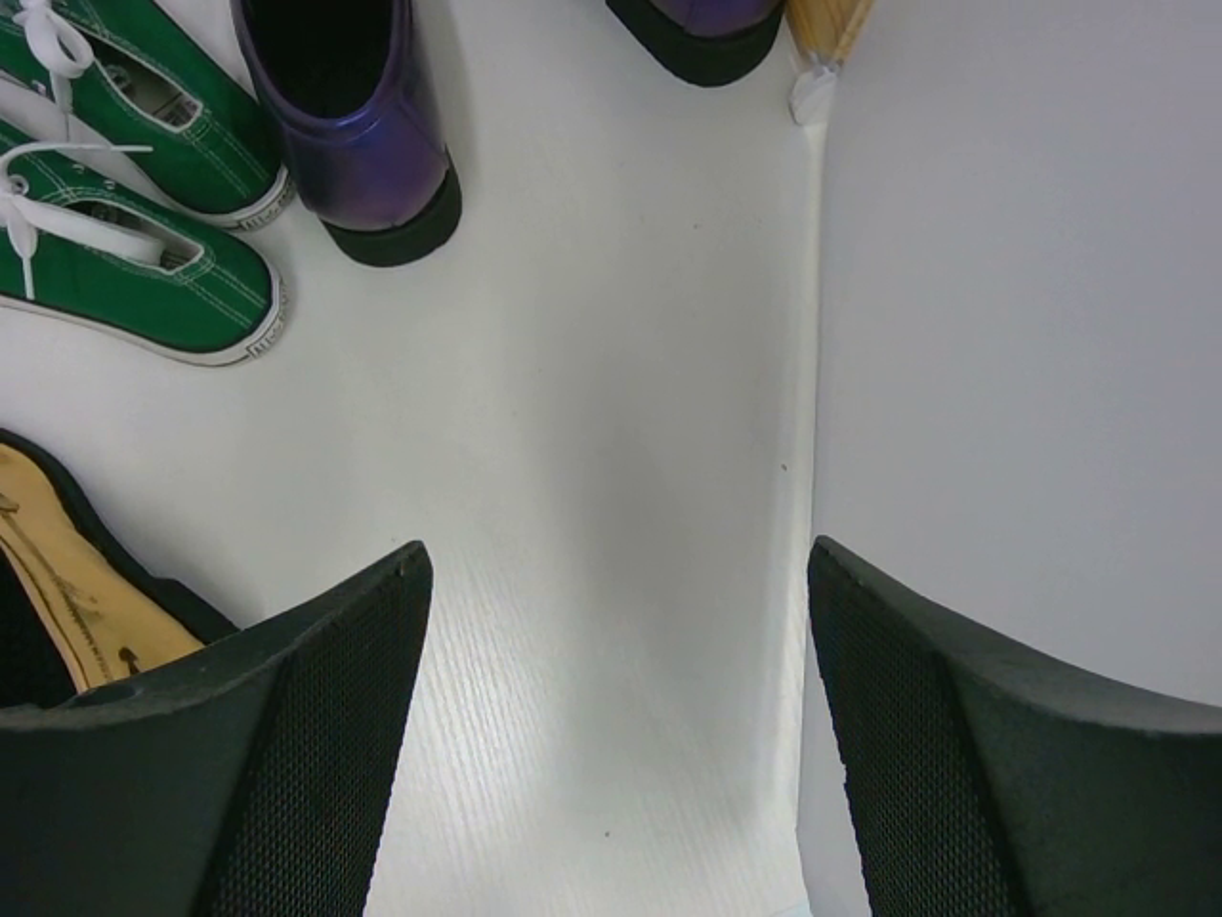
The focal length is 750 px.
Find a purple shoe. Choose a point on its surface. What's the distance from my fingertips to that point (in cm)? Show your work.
Where the fingertips would meet: at (613, 555), depth ≈ 14.9 cm
Purple shoe: at (337, 71), depth ≈ 32.1 cm
Ahead = object depth − fingertip depth = 32.1 − 14.9 = 17.2 cm
Right of the fingertips ≈ -12.2 cm
Down from the fingertips ≈ -18.8 cm
Total distance = √(ahead² + right² + down²) = √(17.2² + (-12.2)² + (-18.8)²) = 28.3 cm
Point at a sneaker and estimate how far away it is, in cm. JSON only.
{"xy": [125, 75], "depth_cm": 34.9}
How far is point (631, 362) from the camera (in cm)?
39.3
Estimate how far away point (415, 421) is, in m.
0.383
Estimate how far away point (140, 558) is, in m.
0.367
